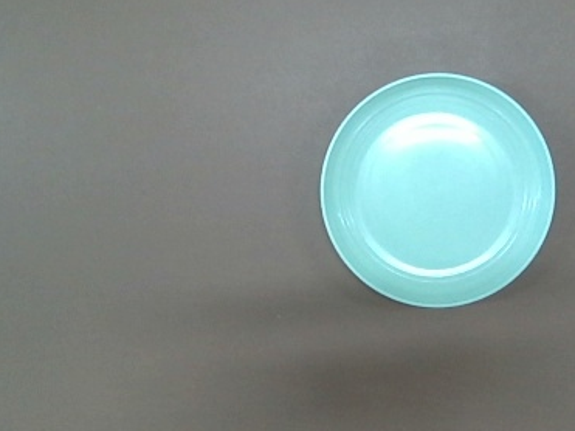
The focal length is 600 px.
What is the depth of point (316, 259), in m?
0.543
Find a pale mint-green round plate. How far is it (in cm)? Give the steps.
Location: (436, 174)
Edges: (321, 189), (554, 189)
Size in the image = 554 - 321 = 233 px
Real size: about 19.7 cm
Depth = focal length * real size / size in the image = 600 * 19.7 / 233 = 50.7 cm
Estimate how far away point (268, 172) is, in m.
0.537
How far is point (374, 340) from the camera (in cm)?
54.9
